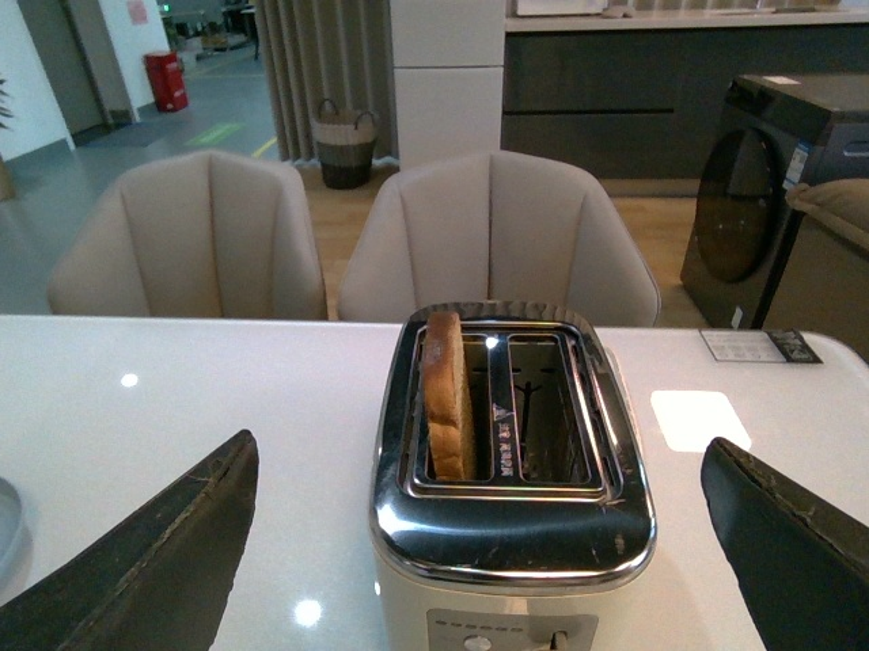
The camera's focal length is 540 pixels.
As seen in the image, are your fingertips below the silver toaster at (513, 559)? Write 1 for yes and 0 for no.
0.
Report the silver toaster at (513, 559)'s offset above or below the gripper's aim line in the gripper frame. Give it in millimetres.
Down 153 mm.
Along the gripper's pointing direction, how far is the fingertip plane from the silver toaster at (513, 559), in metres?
Around 0.092 m.
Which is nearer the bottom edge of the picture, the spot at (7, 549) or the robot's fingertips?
The spot at (7, 549).
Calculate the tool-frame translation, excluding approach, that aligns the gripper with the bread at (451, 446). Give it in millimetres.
Right 1 mm and down 149 mm.
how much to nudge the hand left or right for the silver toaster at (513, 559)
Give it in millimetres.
Right 29 mm.
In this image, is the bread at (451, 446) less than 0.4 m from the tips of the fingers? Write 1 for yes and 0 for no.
1
